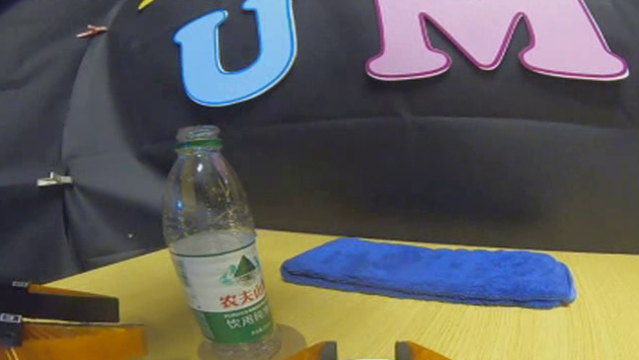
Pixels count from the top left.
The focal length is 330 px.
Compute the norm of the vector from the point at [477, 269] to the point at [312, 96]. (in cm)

39.0cm

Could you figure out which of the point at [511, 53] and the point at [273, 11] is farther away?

the point at [273, 11]

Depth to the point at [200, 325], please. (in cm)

20.6cm

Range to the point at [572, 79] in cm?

30.8cm

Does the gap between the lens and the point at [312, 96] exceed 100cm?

no

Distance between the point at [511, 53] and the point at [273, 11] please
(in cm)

42.1cm

